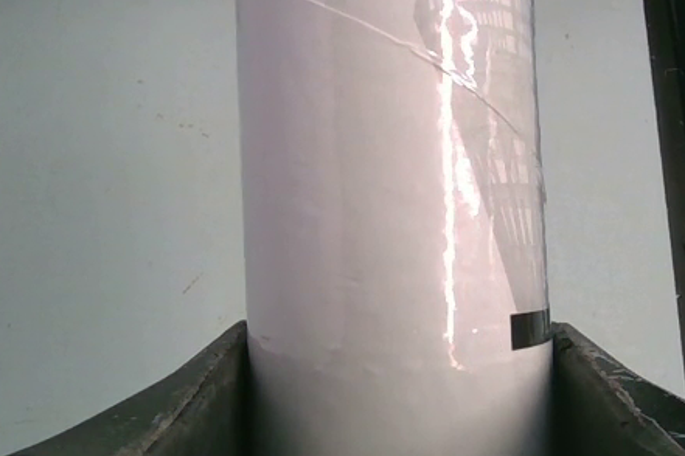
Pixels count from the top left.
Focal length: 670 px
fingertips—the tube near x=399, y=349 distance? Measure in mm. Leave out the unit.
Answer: 43
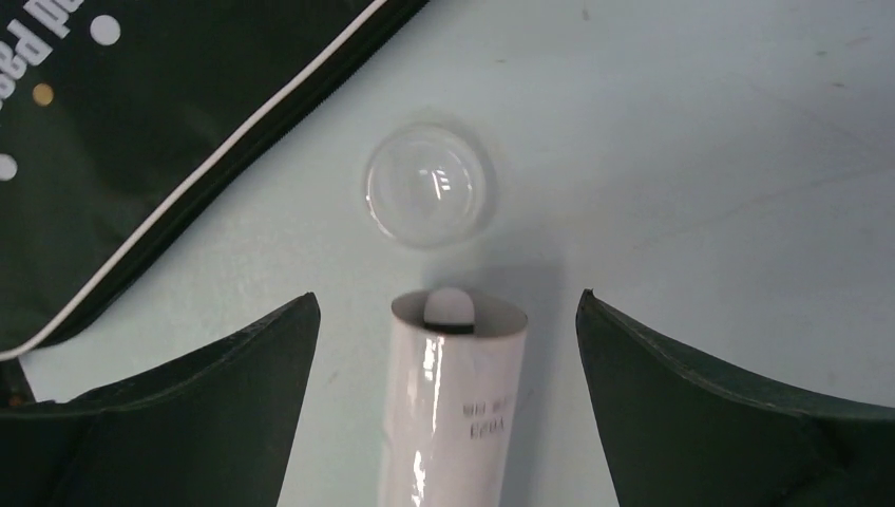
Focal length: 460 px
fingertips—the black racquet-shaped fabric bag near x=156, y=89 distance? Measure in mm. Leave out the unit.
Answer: 164
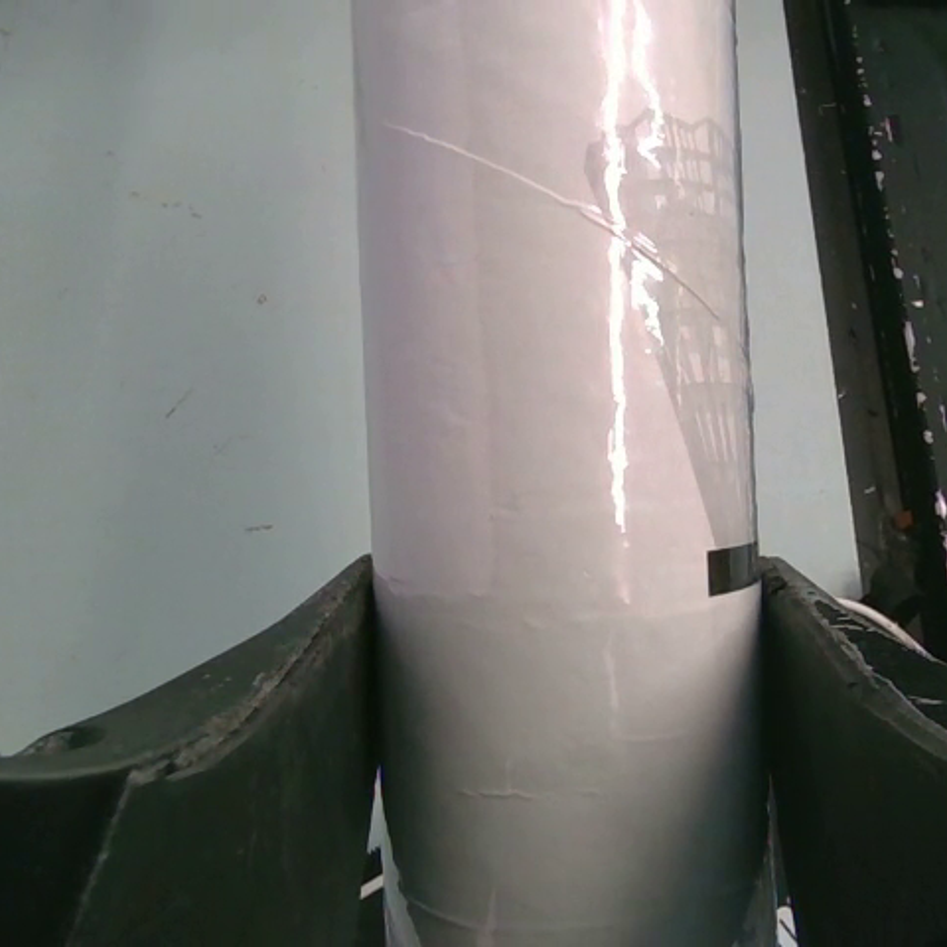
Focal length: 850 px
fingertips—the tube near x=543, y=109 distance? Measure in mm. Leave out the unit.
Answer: 77
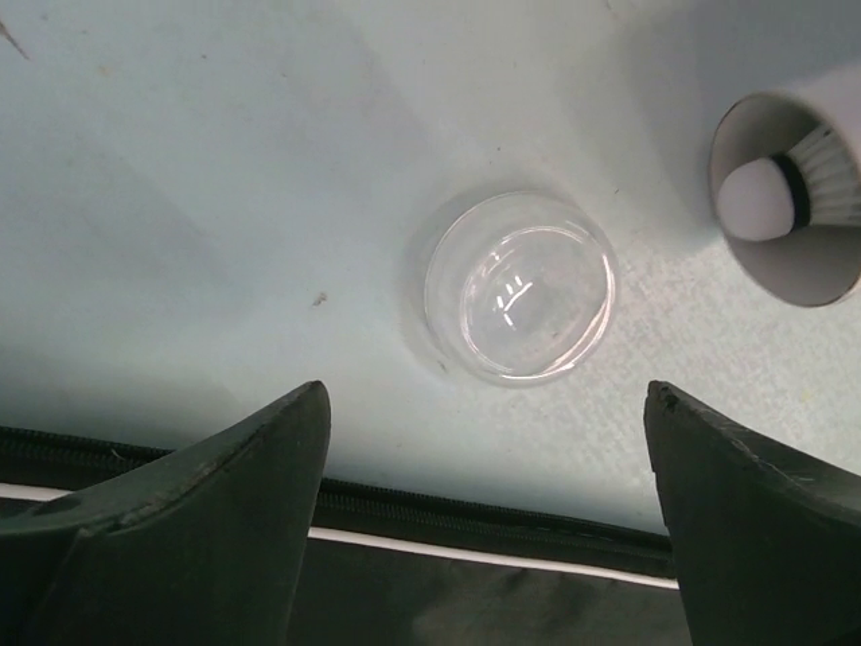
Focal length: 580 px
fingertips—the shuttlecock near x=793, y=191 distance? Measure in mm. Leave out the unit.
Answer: 112
